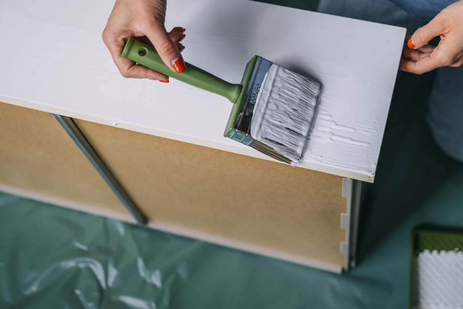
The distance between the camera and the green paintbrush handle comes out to 51.4 cm.
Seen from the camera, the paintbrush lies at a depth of 52.2 cm.
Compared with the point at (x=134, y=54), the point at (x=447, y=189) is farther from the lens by 43.0 cm.
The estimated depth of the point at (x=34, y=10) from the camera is 61.4 cm.
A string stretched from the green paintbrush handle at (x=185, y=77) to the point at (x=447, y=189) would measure 59.7 cm.
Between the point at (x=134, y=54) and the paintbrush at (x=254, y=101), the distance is 12.4 cm.
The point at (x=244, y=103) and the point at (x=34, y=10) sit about 29.1 cm from each other.
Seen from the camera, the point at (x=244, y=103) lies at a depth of 51.8 cm.
